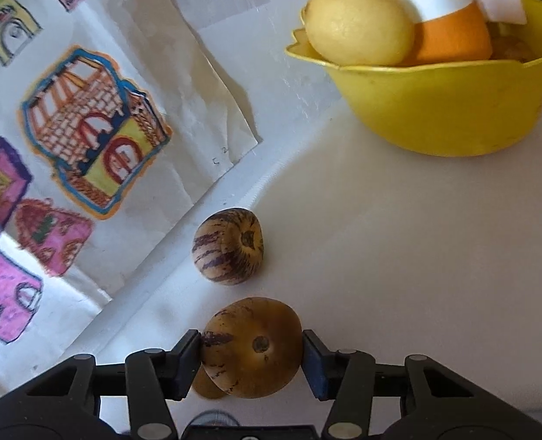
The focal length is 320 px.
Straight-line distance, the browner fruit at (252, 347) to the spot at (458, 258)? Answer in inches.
5.1in

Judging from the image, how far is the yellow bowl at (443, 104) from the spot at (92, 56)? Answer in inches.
8.1in

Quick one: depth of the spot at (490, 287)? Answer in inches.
5.8in

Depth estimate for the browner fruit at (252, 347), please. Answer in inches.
4.6in

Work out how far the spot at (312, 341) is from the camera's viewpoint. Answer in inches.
4.6in

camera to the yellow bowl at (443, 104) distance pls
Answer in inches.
6.0in

